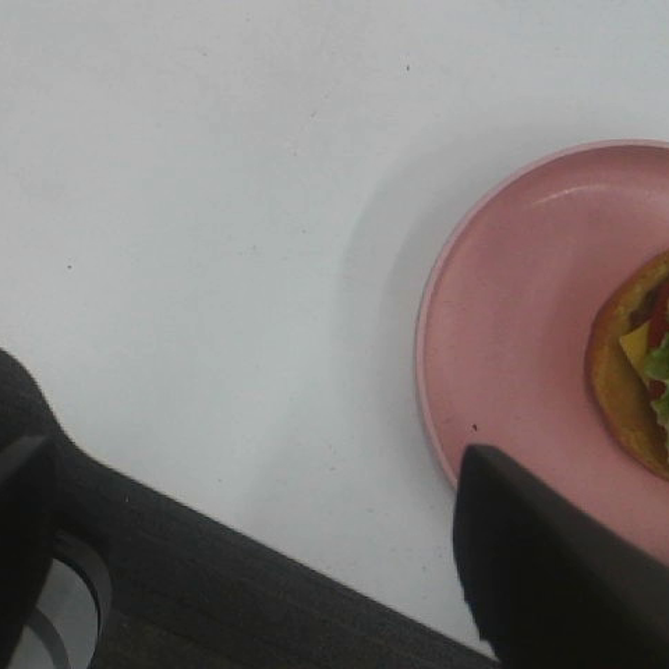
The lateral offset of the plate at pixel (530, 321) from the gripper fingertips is 125 mm right.
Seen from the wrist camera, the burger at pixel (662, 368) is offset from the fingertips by 158 mm right.
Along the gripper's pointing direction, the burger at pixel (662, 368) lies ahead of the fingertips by 144 mm.
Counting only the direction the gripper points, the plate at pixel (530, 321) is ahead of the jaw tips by 193 mm.
